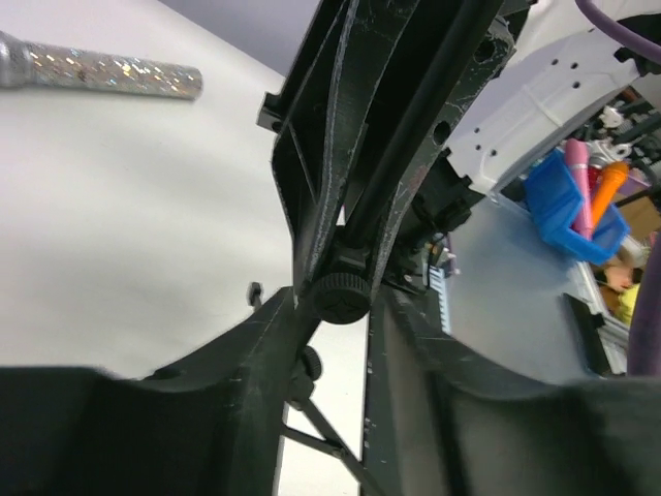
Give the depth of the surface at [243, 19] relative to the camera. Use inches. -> Around 26.8 inches.
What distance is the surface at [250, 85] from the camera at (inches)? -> It's about 24.8 inches away.
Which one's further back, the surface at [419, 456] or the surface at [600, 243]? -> The surface at [600, 243] is deeper.
